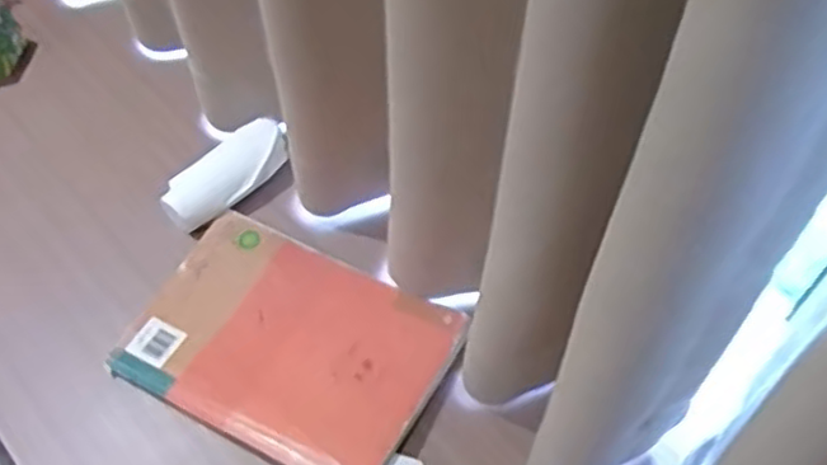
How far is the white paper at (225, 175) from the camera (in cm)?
76.3
